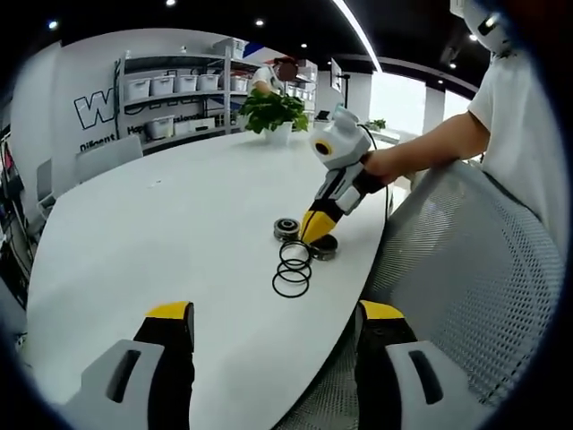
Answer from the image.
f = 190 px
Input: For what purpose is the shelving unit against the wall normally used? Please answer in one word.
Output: Storage
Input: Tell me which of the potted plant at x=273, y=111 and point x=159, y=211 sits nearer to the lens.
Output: Point x=159, y=211.
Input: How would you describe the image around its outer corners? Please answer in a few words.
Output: Dark, with rounded vignetting
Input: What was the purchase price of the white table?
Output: The photograph does not show what the white table cost, so I cannot tell.
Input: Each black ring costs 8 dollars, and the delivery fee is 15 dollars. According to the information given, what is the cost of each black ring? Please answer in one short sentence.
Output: Each black ring costs 8 dollars.
